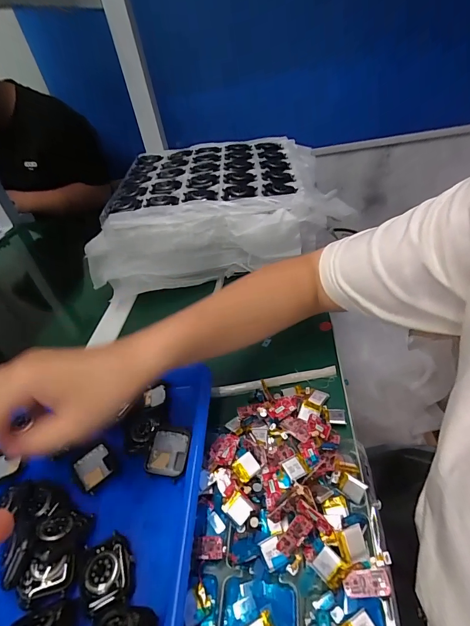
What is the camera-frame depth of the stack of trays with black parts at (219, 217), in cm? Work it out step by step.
Opposite edges: (86, 257), (353, 208)
Actual size parallel to the image plane ≈ 43.0 cm
Size in pixels = √((353 - 86)² + (257 - 208)²) = 271 px
Focal length ≈ 350 px
Depth = focal length · actual size / size in pixels = 350 · 43.0 / 271 = 55.5 cm
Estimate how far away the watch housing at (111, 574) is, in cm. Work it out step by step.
Opposite edges: (118, 533), (91, 616)
Actual size parallel to the image plane ≈ 6.3 cm
Size in pixels = √((118 - 91)² + (616 - 533)²) = 87 px
Depth = focal length · actual size / size in pixels = 350 · 6.3 / 87 = 25.3 cm
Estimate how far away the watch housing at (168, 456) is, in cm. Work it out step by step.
Opposite edges: (173, 428), (163, 477)
Actual size parallel to the image plane ≈ 4.5 cm
Size in pixels = √((173 - 163)² + (477 - 428)²) = 50 px
Depth = focal length · actual size / size in pixels = 350 · 4.5 / 50 = 31.5 cm
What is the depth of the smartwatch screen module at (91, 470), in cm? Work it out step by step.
Opposite edges: (78, 481), (111, 455)
Actual size parallel to the image plane ≈ 3.8 cm
Size in pixels = √((111 - 78)² + (481 - 455)²) = 42 px
Depth = focal length · actual size / size in pixels = 350 · 3.8 / 42 = 31.7 cm
